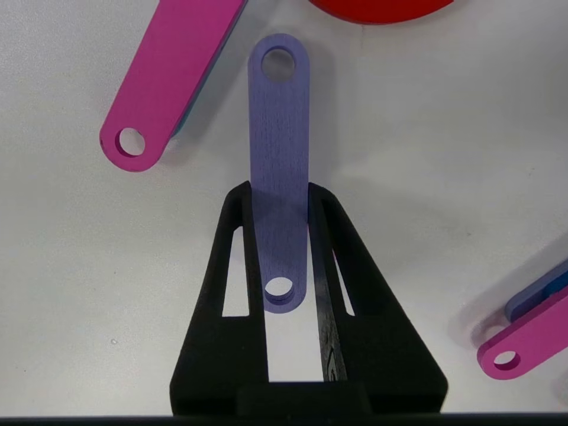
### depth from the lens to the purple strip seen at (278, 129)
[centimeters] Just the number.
11.1

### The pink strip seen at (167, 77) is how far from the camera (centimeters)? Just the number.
11.0

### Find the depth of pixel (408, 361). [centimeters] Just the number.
7.1

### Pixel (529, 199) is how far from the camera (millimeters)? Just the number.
141

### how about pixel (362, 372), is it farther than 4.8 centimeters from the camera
yes

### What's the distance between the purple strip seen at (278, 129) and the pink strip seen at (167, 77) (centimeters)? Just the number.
3.7

